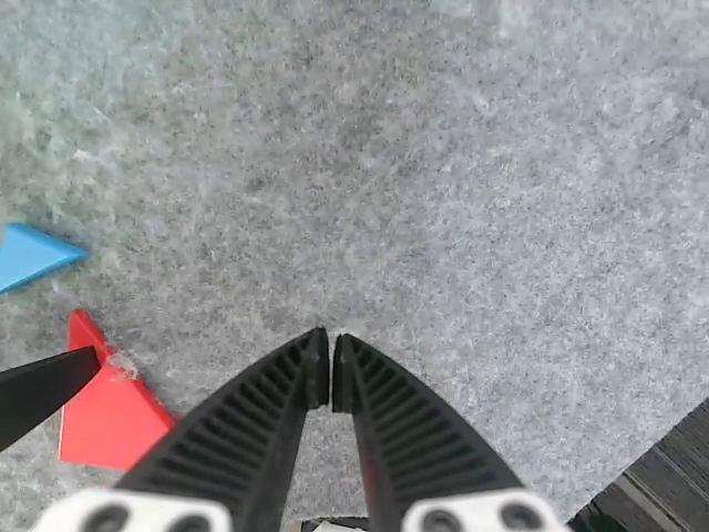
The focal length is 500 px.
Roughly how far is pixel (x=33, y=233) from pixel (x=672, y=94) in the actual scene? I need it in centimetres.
27.6
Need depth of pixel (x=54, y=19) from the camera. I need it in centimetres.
20.9
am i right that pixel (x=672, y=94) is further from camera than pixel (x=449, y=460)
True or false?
True.
